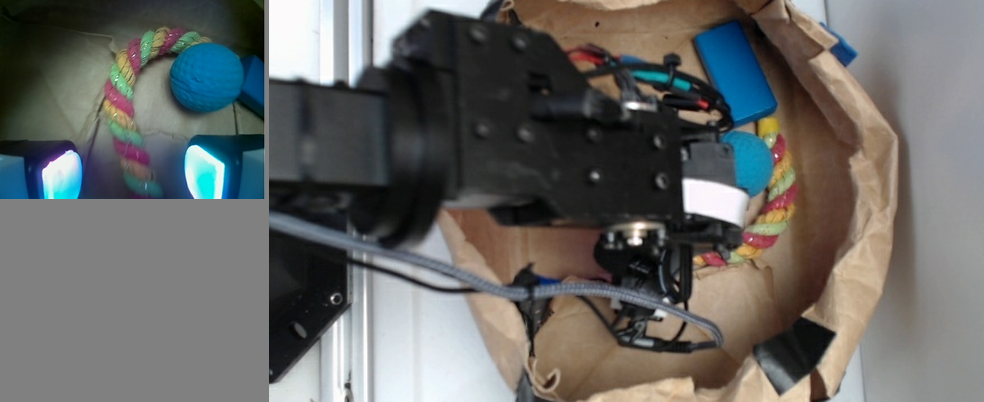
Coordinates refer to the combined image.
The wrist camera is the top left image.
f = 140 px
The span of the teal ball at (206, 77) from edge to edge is 39 mm.
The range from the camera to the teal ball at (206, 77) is 66 mm.
